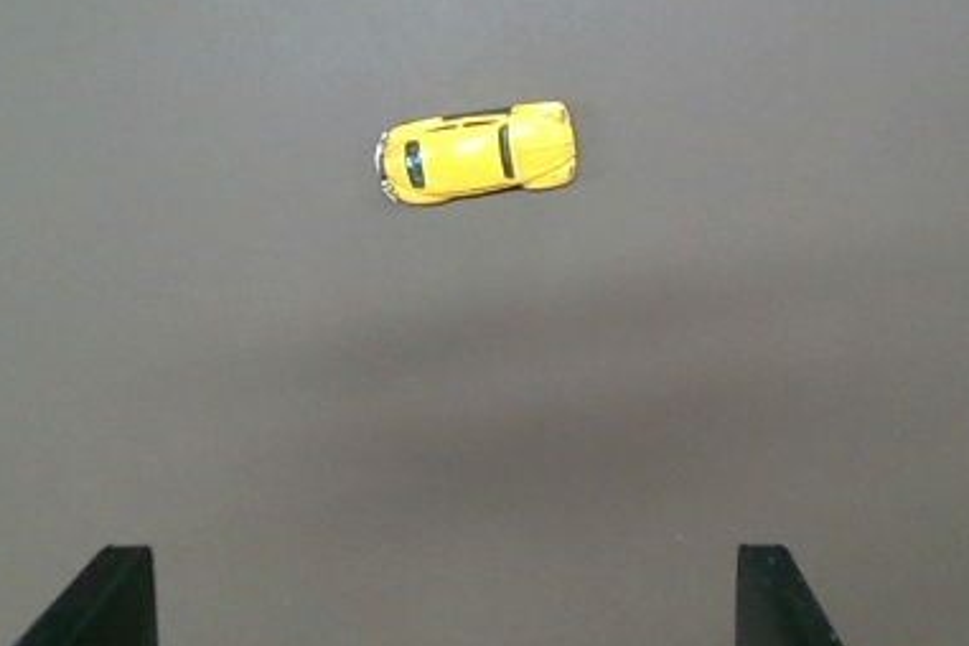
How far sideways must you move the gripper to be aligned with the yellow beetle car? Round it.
3 cm to the left
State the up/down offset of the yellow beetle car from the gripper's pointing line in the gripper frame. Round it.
5 cm up
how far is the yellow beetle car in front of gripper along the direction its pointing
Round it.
37 cm
